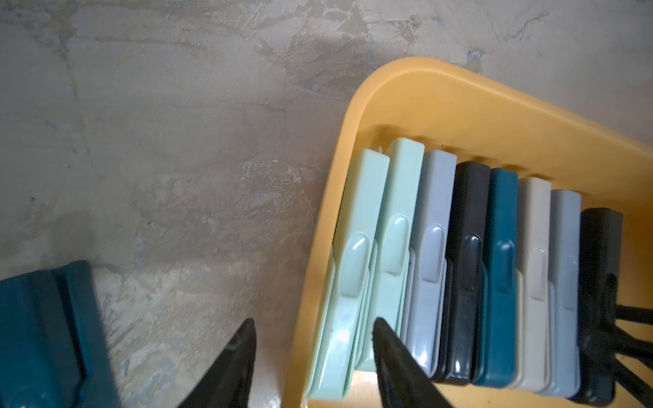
The 3D distance between the point at (81, 282) and the point at (258, 129) comes to 13.6 cm.
The 3D distance between the point at (281, 339) and the point at (520, 338) comes to 15.8 cm.
The 3D distance between the point at (122, 246) and the point at (160, 346) comes to 6.4 cm.
In camera coordinates, the point at (122, 246) has a depth of 14.5 cm.
Looking through the camera, the point at (258, 129) is about 16.8 cm away.
The camera is separated from the point at (81, 282) by 13.1 cm.
The range from the camera to the point at (387, 114) is 14.0 cm.
